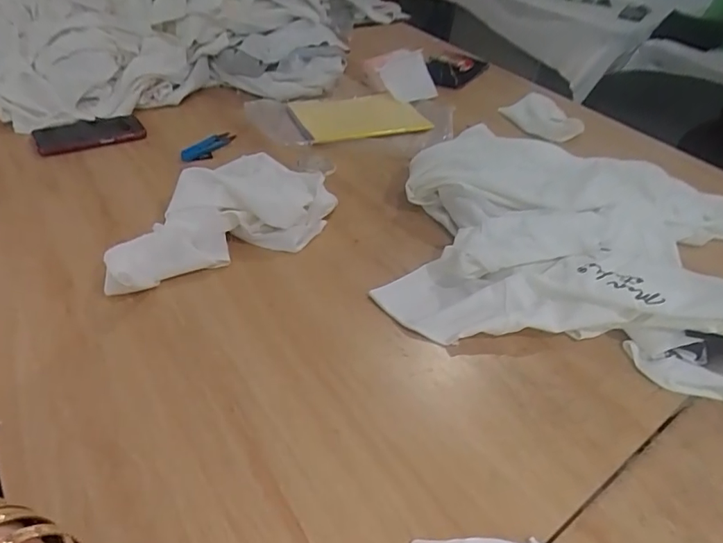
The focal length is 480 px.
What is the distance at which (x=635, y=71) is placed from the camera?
1.635 meters

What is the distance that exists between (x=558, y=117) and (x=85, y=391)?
933mm

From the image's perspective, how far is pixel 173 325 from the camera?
53.1 cm

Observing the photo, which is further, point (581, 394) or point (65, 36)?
point (65, 36)

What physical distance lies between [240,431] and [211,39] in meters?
0.851

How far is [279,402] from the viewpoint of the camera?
1.560 ft

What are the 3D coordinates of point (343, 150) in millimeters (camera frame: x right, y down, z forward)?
(-32, -212, 838)

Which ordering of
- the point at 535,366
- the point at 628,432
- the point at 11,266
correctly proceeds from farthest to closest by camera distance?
the point at 11,266, the point at 535,366, the point at 628,432

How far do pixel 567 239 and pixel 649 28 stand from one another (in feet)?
4.407

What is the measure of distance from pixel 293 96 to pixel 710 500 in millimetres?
948

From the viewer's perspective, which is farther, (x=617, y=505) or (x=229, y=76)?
(x=229, y=76)

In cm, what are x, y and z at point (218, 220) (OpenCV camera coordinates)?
(-18.2, -6.5, 60.9)

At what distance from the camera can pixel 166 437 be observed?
0.428 metres

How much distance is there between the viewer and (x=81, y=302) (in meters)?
0.541

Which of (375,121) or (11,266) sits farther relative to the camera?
(375,121)

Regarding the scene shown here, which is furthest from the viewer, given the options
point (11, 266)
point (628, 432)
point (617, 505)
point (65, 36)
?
point (65, 36)

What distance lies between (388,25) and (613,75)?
0.842 metres

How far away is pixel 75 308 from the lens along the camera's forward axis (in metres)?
0.533

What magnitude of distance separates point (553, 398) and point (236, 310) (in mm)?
362

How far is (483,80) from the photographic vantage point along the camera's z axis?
1.127 metres

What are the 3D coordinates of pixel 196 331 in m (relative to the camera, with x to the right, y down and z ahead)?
(-0.182, 0.066, 0.528)

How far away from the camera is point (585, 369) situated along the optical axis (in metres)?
0.534

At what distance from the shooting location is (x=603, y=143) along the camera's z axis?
936 mm
